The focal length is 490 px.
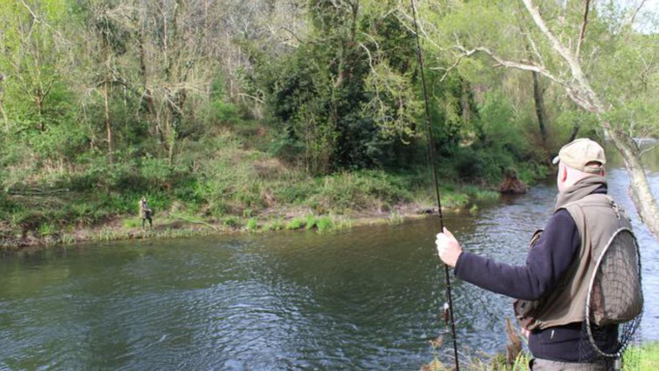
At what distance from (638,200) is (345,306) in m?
7.07

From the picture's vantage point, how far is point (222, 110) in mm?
28219

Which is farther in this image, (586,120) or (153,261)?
(153,261)

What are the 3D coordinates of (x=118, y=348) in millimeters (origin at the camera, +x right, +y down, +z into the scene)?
(-4145, 3210, 9648)

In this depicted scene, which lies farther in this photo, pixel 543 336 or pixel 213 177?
pixel 213 177

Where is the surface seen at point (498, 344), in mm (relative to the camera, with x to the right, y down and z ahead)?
(3278, 3081, 9516)

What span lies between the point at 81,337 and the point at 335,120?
16357 mm

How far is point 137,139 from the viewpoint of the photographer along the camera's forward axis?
80.4ft

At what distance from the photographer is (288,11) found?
1180 inches

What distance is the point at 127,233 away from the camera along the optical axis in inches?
738

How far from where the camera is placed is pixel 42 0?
67.2 feet

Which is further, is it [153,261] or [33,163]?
[33,163]

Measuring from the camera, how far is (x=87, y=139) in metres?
22.5

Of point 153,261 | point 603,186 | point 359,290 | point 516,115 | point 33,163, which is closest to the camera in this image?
point 603,186

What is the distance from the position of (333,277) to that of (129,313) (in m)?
5.39

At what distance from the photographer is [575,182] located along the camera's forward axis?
275 cm

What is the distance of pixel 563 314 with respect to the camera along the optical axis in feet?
8.75

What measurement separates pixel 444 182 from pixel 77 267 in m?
19.5

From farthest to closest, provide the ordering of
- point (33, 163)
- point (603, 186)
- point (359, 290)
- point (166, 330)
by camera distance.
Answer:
1. point (33, 163)
2. point (359, 290)
3. point (166, 330)
4. point (603, 186)

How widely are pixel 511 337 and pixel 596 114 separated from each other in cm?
611

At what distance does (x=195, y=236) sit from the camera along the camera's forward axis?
62.5 ft

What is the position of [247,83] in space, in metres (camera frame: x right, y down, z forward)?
(-4.63, -5.80, 27.81)

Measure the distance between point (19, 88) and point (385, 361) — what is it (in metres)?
19.3
